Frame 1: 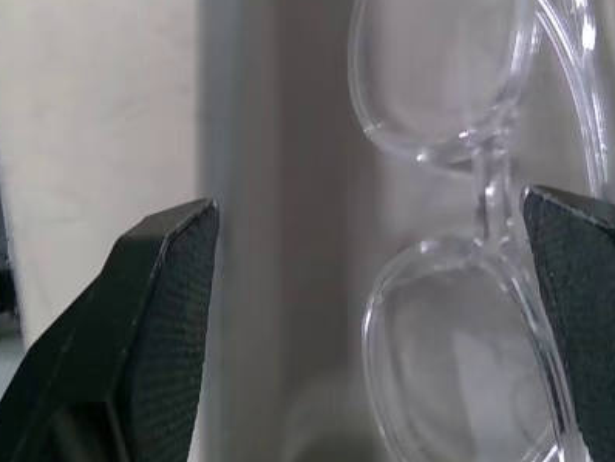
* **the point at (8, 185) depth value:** 18.2 centimeters
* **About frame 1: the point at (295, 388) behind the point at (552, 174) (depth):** 3.2 centimeters
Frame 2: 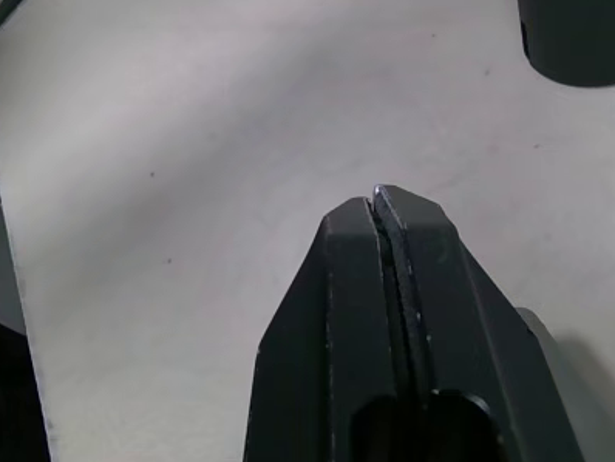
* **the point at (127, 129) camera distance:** 33.6 centimeters
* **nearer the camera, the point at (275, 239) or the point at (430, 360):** the point at (430, 360)
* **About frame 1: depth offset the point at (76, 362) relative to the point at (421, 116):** -6.3 centimeters
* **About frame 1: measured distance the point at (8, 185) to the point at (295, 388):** 10.5 centimeters
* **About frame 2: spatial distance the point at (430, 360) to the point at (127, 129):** 30.3 centimeters
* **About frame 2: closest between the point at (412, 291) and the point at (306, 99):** the point at (412, 291)
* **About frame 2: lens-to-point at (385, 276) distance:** 7.5 centimeters
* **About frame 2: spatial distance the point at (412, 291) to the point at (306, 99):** 24.3 centimeters
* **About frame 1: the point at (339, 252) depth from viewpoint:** 14.0 centimeters
